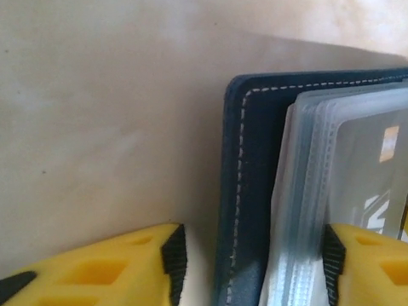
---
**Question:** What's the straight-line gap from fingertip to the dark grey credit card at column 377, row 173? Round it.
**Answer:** 4 cm.

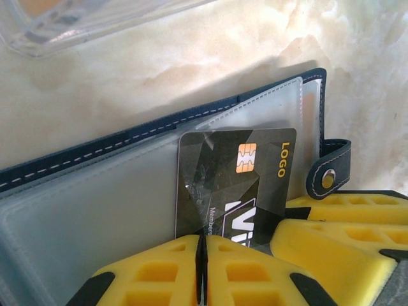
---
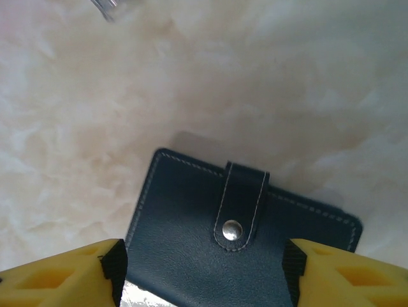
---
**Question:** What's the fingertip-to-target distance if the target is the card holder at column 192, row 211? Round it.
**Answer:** 4 cm.

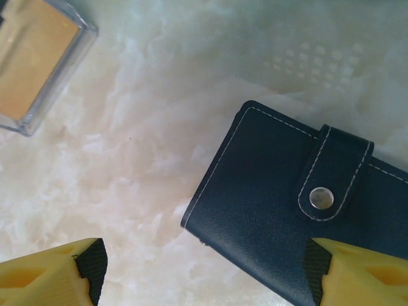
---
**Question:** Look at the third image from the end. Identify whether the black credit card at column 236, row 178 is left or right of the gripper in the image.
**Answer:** Right.

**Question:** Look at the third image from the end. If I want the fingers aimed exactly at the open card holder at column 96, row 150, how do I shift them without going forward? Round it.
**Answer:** Left by 3 cm; up by 4 cm.

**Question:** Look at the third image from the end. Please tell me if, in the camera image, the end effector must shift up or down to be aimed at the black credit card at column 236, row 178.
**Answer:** Up.

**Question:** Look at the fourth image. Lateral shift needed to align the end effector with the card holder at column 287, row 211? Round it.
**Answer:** Right by 4 cm.

